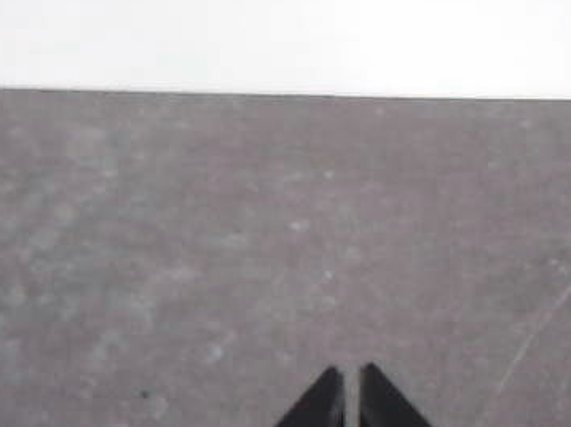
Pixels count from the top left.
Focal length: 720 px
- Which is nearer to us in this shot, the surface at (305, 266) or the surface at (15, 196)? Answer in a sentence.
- The surface at (305, 266) is closer.
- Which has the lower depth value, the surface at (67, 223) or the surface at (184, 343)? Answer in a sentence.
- That's the surface at (184, 343).
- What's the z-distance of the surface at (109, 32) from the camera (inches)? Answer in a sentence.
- It's roughly 28.4 inches from the lens.
